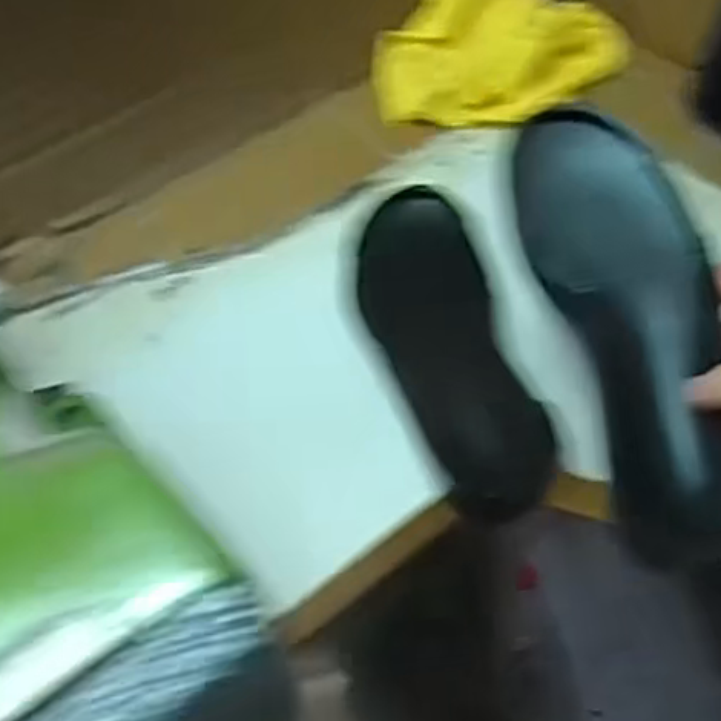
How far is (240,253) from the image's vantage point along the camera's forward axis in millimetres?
664

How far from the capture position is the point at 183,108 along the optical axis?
725mm

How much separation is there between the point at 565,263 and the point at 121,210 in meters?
0.340

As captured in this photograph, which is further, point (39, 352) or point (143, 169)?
point (143, 169)

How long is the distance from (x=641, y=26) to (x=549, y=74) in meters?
0.151

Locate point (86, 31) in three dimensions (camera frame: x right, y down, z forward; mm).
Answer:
(-177, -213, 668)

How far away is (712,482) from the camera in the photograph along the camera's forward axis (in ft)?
1.421

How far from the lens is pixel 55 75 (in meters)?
0.666

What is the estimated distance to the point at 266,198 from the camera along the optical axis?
694 millimetres

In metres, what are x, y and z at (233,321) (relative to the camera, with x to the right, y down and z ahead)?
(-0.078, -0.024, 0.619)

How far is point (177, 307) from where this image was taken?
635 mm

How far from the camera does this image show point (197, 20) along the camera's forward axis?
70.6 centimetres

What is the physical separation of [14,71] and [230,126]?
0.515 feet

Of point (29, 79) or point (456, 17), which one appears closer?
point (29, 79)

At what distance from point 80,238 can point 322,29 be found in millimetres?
233

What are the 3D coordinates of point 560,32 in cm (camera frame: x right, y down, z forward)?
(15.0, -24.4, 74.6)

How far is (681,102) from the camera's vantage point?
70.4cm

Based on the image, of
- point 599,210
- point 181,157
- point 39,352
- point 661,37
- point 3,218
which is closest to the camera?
point 599,210

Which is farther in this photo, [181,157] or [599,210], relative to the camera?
[181,157]

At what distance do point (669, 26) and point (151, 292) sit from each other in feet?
1.604

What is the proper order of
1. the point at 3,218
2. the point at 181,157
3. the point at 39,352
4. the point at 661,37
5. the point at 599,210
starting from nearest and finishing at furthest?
1. the point at 599,210
2. the point at 39,352
3. the point at 3,218
4. the point at 181,157
5. the point at 661,37

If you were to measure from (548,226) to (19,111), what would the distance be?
355mm

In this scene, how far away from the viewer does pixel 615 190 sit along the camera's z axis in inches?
19.82
